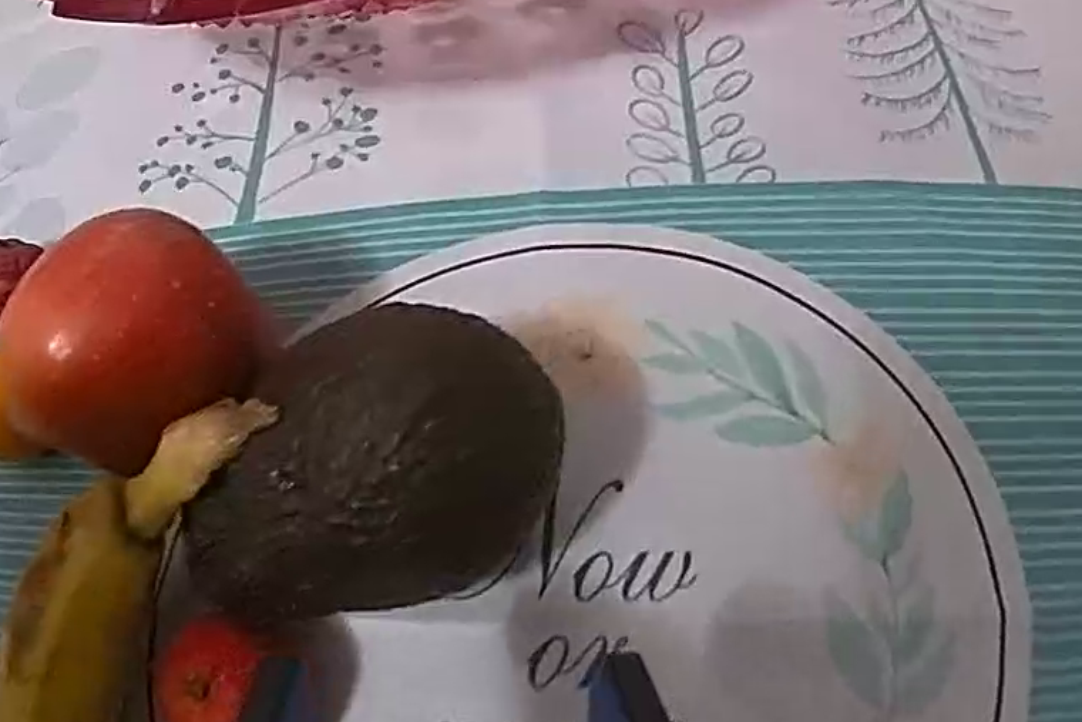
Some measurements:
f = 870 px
- From this photo, how wide is the dark avocado?
1. 6.4 cm
2. 4.5 cm
- 1
- From where this photo was taken, how far away is the dark avocado?
1. 33.0 cm
2. 14.5 cm
3. 49.8 cm
4. 21.9 cm
- 2
